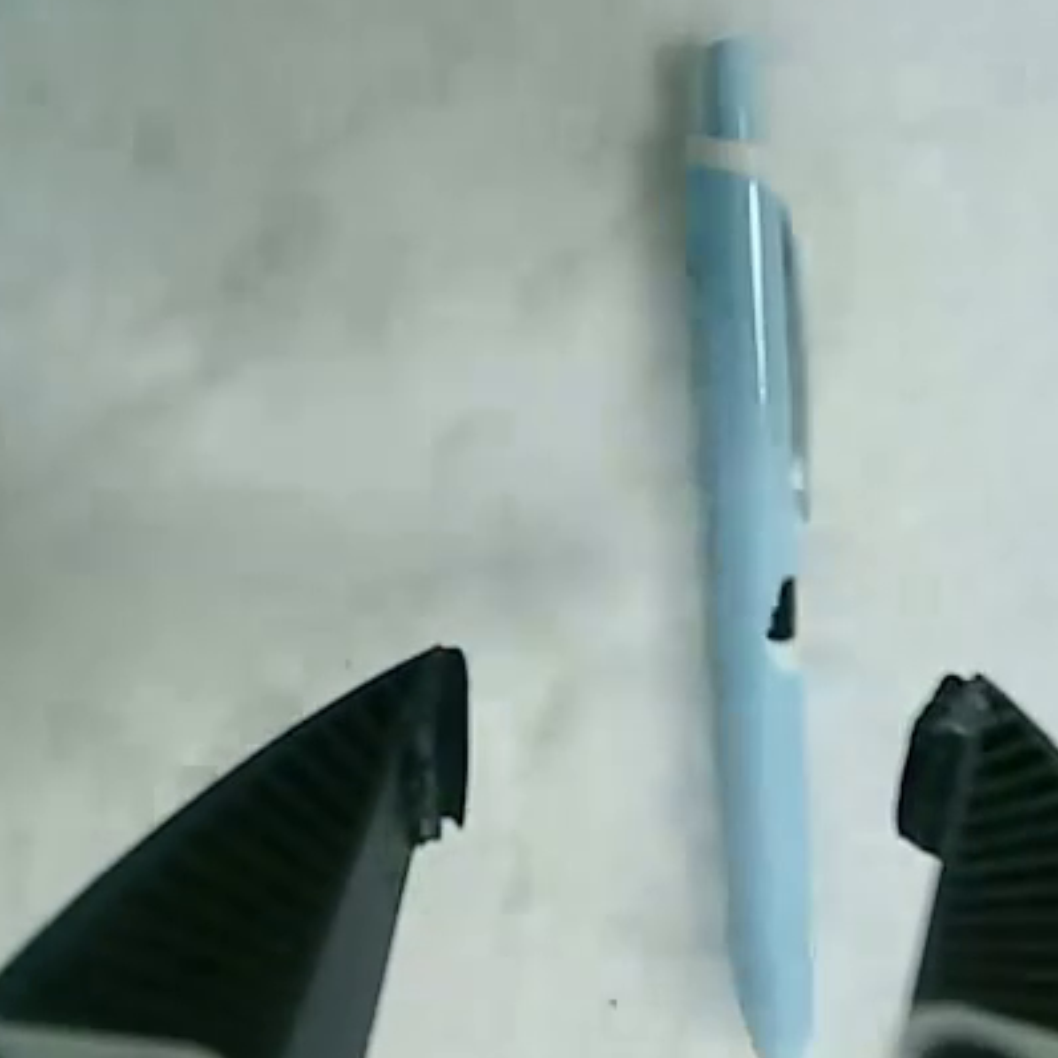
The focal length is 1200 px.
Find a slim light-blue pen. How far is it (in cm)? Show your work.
Location: (756, 562)
Edge pixels: (704, 557), (800, 551)
Apparent span = sqrt((800 - 704)**2 + (557 - 551)**2) = 96 px
True span ~ 1.3 cm
Depth = focal length * true span / apparent span = 1200 * 1.3 / 96 = 16.2 cm
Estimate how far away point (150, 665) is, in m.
0.16
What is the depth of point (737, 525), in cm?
15.7
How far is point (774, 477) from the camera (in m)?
0.15
